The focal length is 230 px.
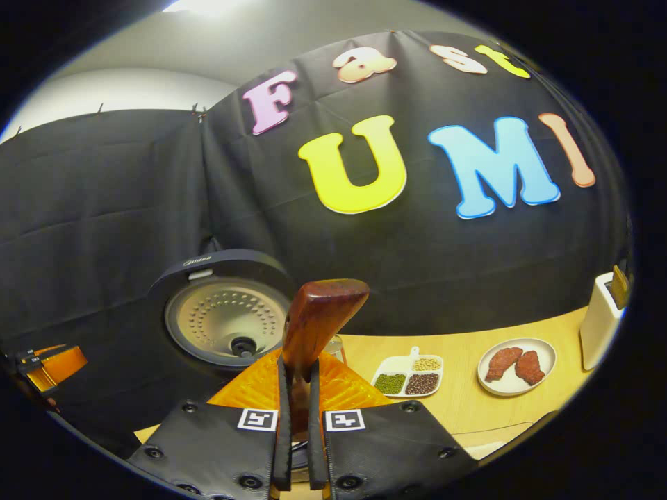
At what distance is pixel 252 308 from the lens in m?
0.277

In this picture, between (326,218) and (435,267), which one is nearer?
(435,267)

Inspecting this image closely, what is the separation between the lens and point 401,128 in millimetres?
588

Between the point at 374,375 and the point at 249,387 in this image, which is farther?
the point at 374,375

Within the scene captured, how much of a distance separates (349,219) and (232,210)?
562mm

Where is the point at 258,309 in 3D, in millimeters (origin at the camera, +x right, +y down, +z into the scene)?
(-100, 91, 279)

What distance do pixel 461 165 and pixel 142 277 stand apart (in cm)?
122.3

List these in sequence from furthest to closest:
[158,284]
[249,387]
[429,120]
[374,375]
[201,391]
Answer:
[201,391] → [429,120] → [374,375] → [158,284] → [249,387]

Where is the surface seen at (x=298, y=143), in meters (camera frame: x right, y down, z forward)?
(-0.119, -0.463, 0.758)

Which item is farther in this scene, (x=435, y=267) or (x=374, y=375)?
(x=435, y=267)

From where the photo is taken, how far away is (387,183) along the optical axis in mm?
629

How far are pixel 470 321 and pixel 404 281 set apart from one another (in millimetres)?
275

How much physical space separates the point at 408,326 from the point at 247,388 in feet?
2.282

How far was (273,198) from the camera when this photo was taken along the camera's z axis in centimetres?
83.1

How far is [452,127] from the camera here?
512mm

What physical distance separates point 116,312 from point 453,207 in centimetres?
124.9

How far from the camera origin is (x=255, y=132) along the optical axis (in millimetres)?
850

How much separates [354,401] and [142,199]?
3.741 ft

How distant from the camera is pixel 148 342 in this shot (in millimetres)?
585

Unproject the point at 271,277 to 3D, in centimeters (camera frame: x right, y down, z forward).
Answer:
(-7.3, 3.7, 25.6)

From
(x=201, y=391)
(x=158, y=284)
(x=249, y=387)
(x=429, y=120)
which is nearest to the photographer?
(x=249, y=387)

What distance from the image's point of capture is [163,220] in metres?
0.788

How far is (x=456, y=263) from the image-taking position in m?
0.588
